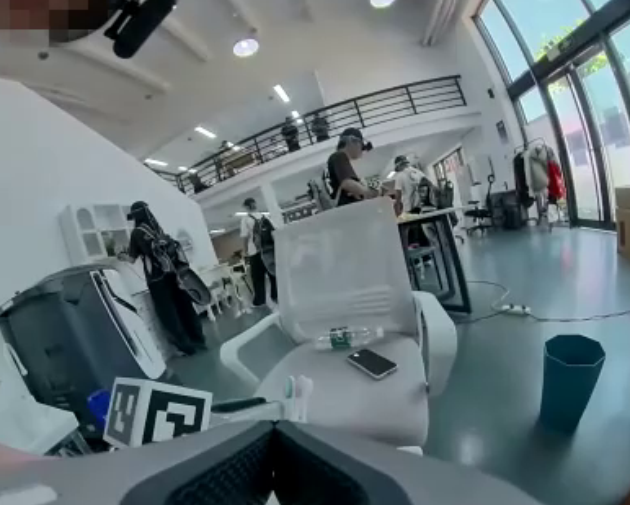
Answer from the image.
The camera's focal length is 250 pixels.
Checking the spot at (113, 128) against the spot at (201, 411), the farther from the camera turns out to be the spot at (113, 128).
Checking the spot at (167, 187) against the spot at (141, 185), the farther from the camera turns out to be the spot at (167, 187).
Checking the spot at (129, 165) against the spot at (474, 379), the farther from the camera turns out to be the spot at (129, 165).
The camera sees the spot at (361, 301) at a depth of 79 centimetres.
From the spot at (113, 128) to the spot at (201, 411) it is 837 centimetres.
